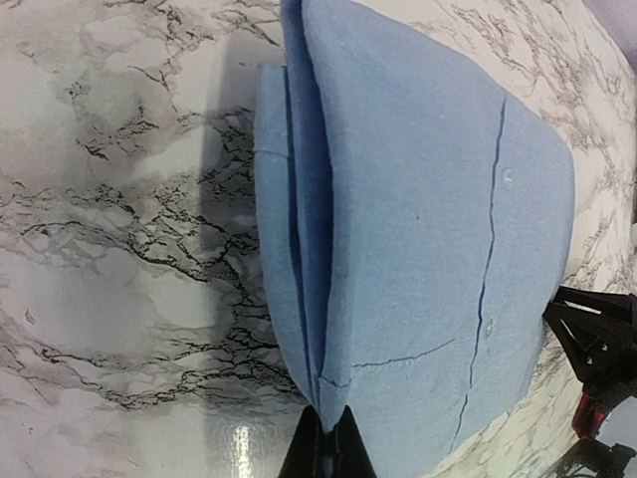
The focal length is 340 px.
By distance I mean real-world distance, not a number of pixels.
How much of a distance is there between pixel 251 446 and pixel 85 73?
0.20 meters

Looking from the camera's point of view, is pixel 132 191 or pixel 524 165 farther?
pixel 524 165

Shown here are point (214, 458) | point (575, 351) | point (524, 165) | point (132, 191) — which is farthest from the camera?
point (575, 351)

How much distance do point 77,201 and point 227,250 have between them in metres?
0.07

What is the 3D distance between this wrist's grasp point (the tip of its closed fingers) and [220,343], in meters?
0.07

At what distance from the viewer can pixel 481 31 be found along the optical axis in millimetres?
188

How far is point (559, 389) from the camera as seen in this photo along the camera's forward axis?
32.6cm

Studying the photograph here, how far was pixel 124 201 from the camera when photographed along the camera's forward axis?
0.12m

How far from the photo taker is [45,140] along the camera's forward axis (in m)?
0.10

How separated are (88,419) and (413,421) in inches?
7.15

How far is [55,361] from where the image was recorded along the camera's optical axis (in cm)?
11.4

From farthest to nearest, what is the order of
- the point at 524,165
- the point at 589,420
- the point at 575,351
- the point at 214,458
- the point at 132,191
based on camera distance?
1. the point at 589,420
2. the point at 575,351
3. the point at 524,165
4. the point at 214,458
5. the point at 132,191

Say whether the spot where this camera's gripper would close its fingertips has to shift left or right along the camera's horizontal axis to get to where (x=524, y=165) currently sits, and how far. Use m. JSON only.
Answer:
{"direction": "right", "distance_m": 0.130}

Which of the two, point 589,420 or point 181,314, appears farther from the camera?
point 589,420

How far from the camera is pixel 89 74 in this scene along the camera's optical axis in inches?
4.11

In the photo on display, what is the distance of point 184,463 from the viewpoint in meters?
0.15

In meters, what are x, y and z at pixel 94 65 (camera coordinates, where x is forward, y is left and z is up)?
(0.105, 0.097, 0.076)

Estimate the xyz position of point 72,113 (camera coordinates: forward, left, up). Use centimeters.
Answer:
(10.5, 10.5, 5.5)

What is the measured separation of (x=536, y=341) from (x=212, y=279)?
0.27m

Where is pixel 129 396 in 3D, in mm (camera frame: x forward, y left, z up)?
(131, 93, -72)

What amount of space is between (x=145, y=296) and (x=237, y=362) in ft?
0.18

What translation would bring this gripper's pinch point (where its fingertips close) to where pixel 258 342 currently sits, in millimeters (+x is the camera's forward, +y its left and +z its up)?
(62, 33, 7)

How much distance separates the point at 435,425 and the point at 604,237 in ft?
1.09

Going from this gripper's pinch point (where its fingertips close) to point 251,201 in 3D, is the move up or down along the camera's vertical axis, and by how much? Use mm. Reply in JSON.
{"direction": "up", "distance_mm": 72}

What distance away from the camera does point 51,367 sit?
4.44 inches

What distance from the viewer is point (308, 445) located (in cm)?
6.9

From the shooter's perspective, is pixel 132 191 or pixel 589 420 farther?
pixel 589 420
